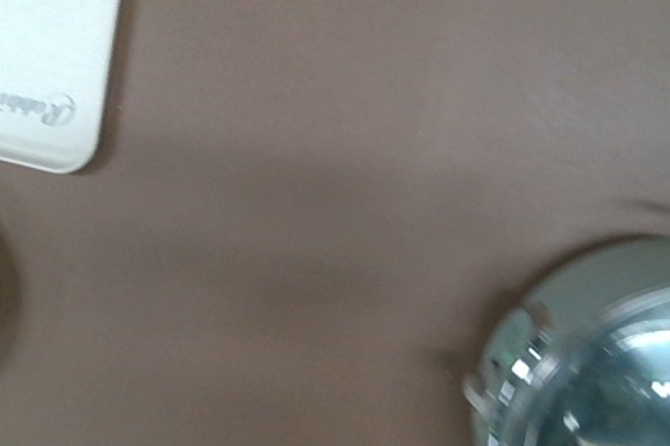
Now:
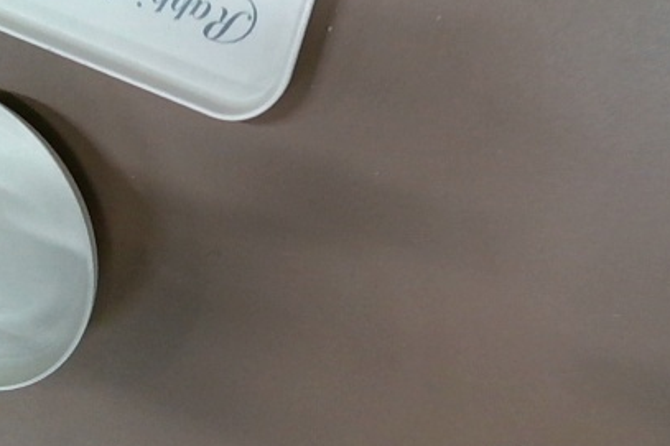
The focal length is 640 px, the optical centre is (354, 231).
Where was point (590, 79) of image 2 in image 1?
[276, 116]
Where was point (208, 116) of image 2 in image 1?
[51, 174]
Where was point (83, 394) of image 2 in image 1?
out of view
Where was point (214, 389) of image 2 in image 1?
[78, 372]
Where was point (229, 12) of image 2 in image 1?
[57, 106]
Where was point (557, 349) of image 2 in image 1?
[296, 294]
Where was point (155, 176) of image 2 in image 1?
[21, 221]
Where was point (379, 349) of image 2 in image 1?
[185, 317]
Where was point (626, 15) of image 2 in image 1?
[287, 76]
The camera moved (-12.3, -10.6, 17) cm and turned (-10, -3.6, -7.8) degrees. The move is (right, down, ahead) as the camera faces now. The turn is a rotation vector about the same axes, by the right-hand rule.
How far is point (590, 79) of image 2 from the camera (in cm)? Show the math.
In image 1: (276, 116)
Lens distortion: small
Corrected for the turn = (276, 116) rotated by (10, 3.6, 7.8) degrees = (339, -10)
Disparity in x = 339 − 590 = -251 px
Pixels from centre = 339 − 354 = -15 px
Depth = (focal length × move right − pixels from centre × move ahead) / disparity = (640 × (-12.3) − (-15) × 17) / (-251) = (-7872 − (-255)) / (-251) = -7617 / (-251) = 30.3 cm
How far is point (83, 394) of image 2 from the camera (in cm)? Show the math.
In image 1: out of view, so can't triangulate
Estimated depth ≈ 42.6 cm
